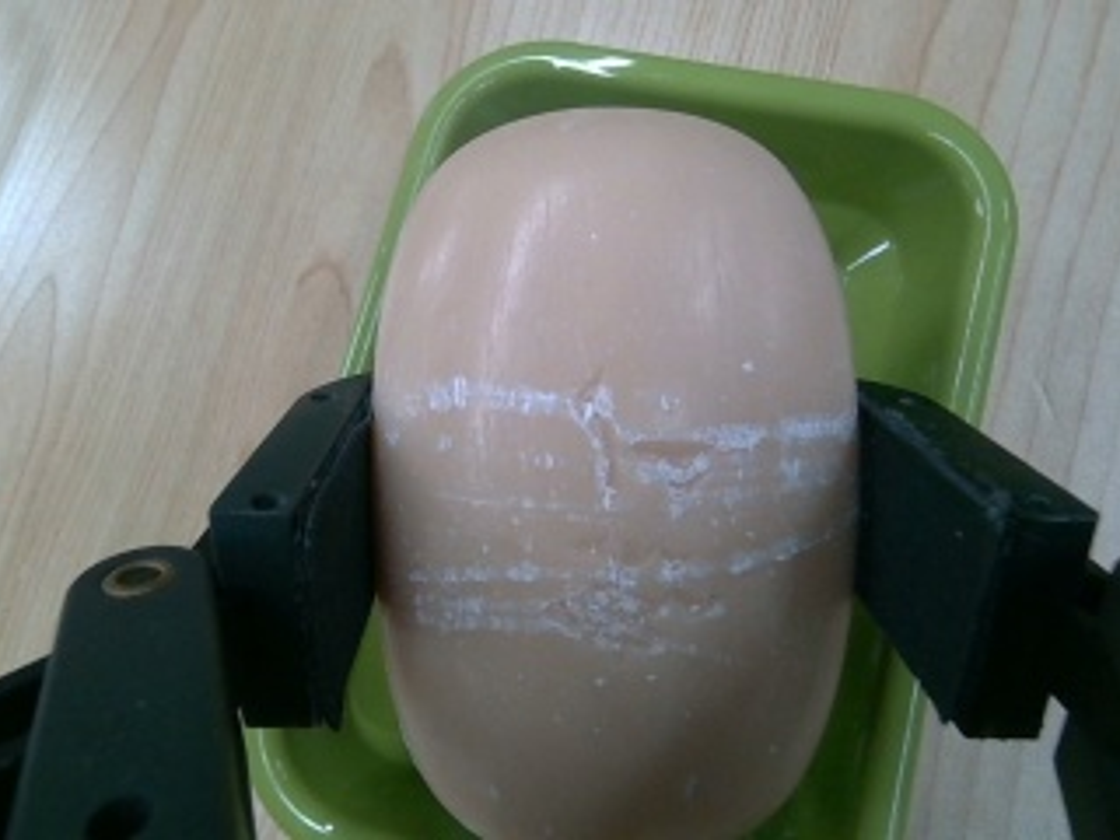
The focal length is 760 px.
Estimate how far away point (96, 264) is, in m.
0.172
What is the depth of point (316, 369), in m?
0.160
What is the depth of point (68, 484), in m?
0.164
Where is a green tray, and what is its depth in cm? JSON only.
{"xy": [901, 176], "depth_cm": 11.9}
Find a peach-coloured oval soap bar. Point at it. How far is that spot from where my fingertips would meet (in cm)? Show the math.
Where the fingertips would meet: at (597, 470), depth ≈ 11.4 cm
Peach-coloured oval soap bar: at (617, 393), depth ≈ 7.5 cm
Forward = object depth - fingertip depth = 7.5 - 11.4 = -3.9 cm
Right of the fingertips ≈ -0.1 cm
Down from the fingertips ≈ -1.0 cm
Straight-line distance = √(forward² + right² + down²) = √((-3.9)² + (-0.1)² + (-1.0)²) = 4.0 cm
